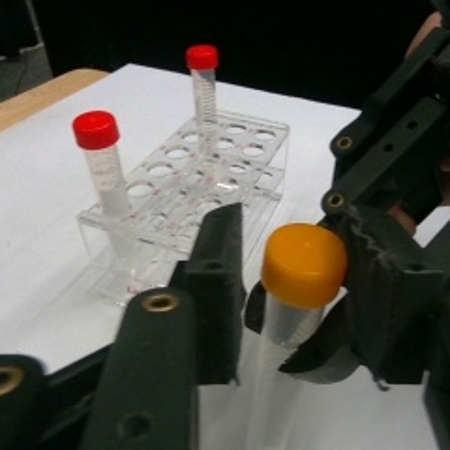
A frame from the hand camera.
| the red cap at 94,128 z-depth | 19.6 cm. |
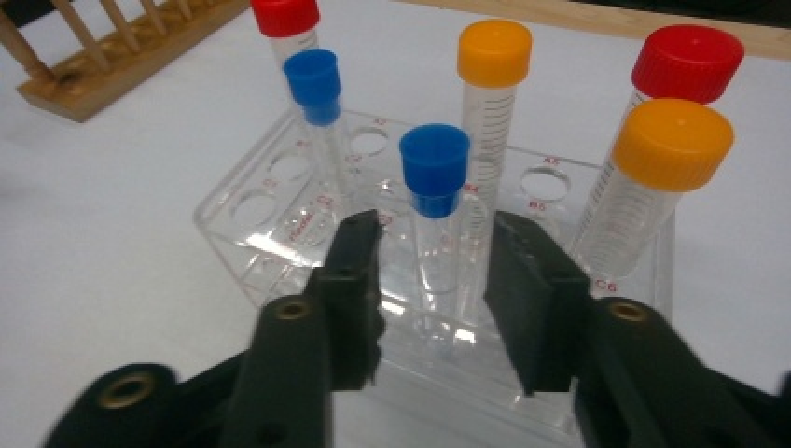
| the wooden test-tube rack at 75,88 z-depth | 31.3 cm. |
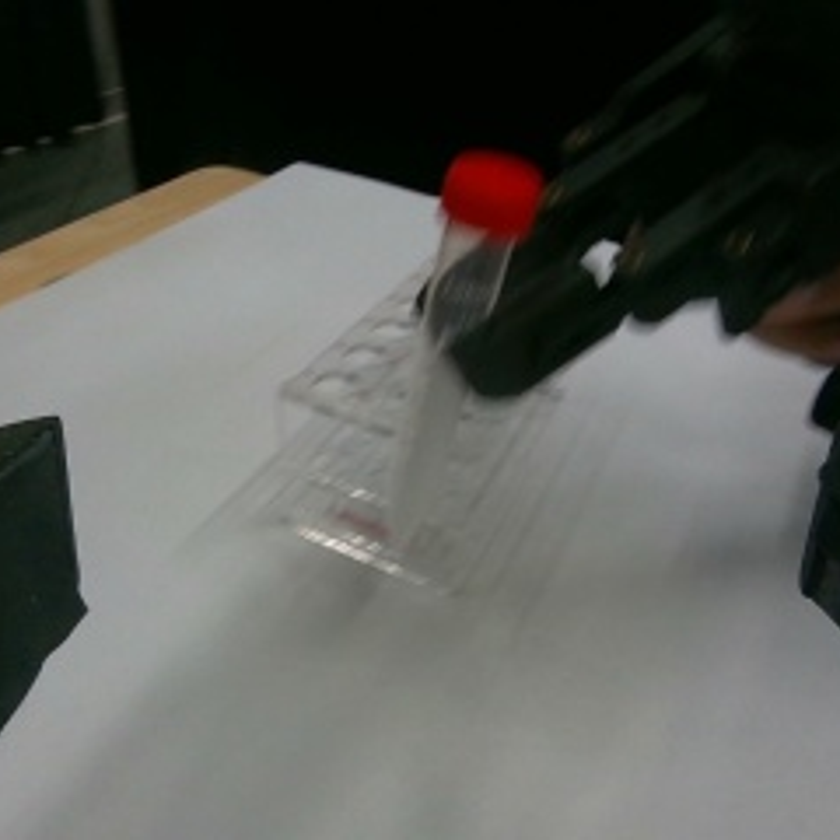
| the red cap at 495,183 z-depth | 16.6 cm. |
